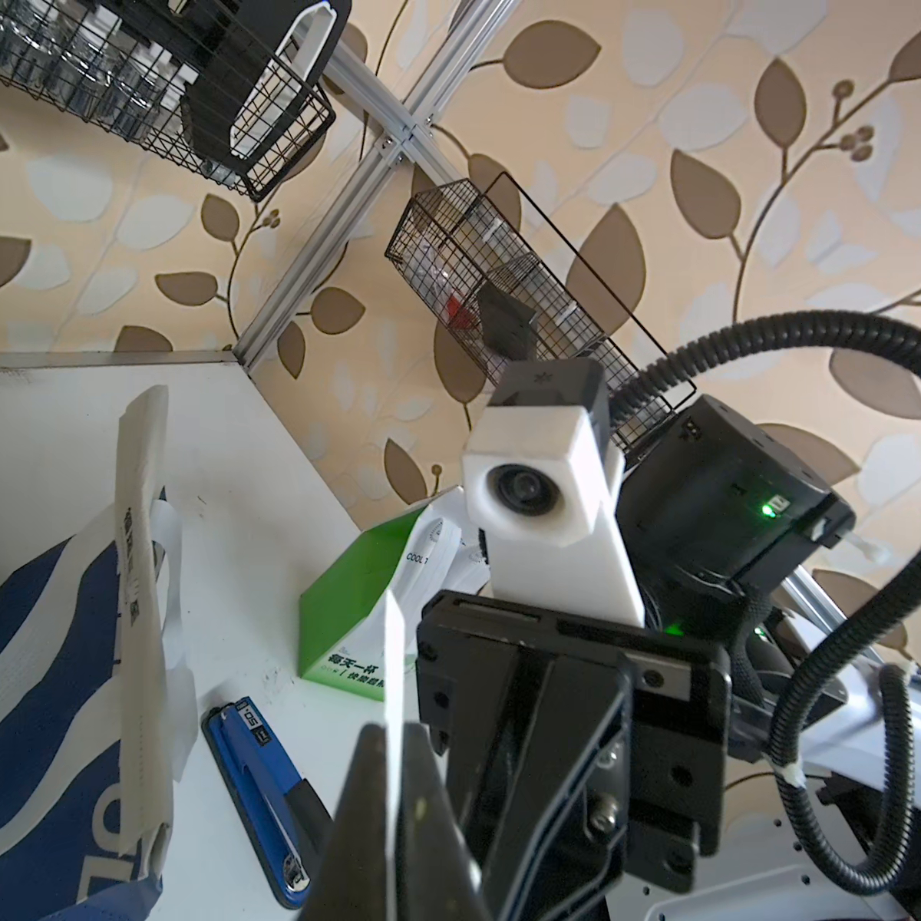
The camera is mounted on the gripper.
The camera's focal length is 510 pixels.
[request] Which direction and how far sideways to align the fingertips with the bag located at (34,740), in cm? Roughly is fine.
[reply] That's 17 cm to the left.
[request] how far in front of the tool tip is the bag located at (34,740), along the approach
Give it in cm. Roughly is fine.
[reply] The bag located at (34,740): 10 cm.
